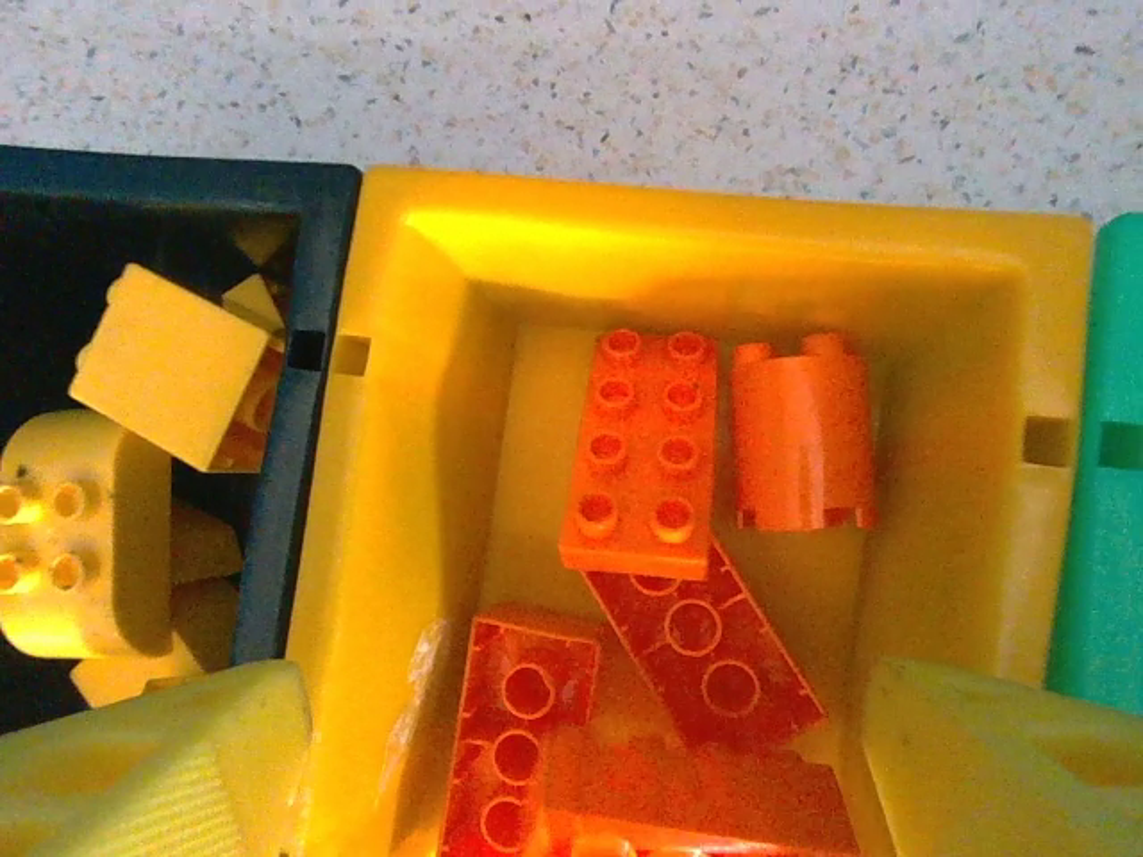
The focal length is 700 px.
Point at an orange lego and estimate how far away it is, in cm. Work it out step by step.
Pixel: (636, 518)
Edge pixels: (578, 446), (713, 458)
Size in pixels = √((713 - 578)² + (458 - 446)²) = 136 px
Physical size ≈ 3.1 cm
Distance from the camera = focal length · physical size / size in pixels = 700 · 3.1 / 136 = 16.0 cm
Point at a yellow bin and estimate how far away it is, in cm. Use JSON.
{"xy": [486, 281], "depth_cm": 15.3}
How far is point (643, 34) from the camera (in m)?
0.199
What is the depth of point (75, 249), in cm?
17.1
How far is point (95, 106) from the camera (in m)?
0.232
